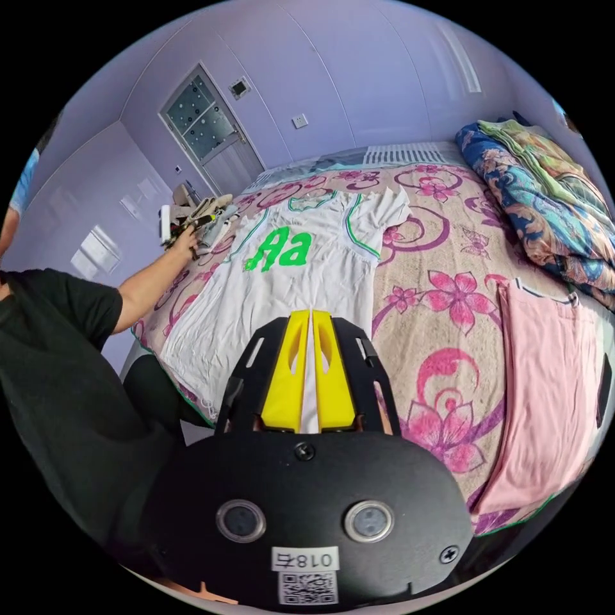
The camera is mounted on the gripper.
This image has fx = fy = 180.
The spot at <388, 356> is at a depth of 226 millimetres.
Seen from the camera, of the spot at <291, 154> and the spot at <224, 447> the further one is the spot at <291, 154>.
Ranking the spot at <450, 327> and the spot at <353, 304> by depth, the farther comes out as the spot at <353, 304>.
